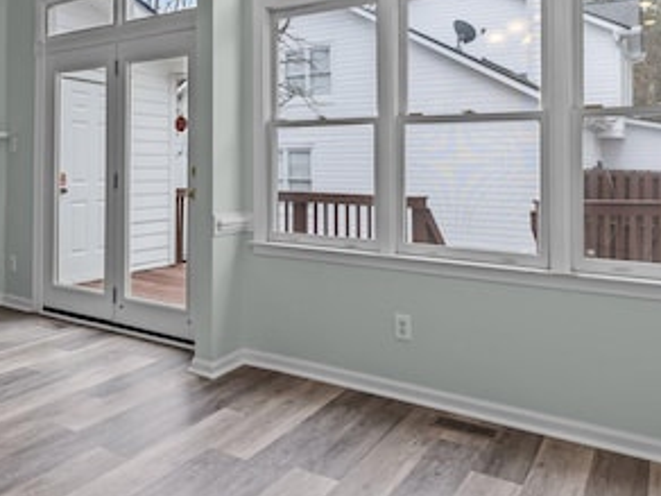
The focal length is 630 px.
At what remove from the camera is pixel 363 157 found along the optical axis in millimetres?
3536

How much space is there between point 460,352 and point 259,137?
1.59 m

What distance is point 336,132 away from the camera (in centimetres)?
357

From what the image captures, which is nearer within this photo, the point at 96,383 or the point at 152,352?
the point at 96,383

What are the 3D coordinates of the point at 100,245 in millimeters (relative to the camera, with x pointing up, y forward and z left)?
(16, 4471, 1704)

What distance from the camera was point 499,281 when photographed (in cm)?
319

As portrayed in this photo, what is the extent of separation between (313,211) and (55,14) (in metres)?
2.72

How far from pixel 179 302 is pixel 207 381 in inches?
31.9

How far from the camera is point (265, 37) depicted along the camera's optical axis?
362 centimetres

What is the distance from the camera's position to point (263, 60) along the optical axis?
363 cm

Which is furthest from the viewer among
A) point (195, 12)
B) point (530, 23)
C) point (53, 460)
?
point (195, 12)

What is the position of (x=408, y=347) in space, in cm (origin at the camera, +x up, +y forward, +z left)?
(-49, 344, -36)

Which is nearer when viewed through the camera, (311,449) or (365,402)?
(311,449)

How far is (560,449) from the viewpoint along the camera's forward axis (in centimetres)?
304

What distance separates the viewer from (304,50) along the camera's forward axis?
359 centimetres

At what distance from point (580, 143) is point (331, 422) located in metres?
1.70

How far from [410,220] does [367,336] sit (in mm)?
656

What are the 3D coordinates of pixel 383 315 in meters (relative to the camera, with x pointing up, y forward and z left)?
(-0.33, 3.48, -0.25)

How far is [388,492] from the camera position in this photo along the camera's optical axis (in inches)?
101

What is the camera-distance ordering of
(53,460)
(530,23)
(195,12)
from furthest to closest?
(195,12) → (530,23) → (53,460)

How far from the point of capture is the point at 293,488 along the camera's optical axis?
100.0 inches

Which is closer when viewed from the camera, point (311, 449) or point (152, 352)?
point (311, 449)

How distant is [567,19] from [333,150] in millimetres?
1312
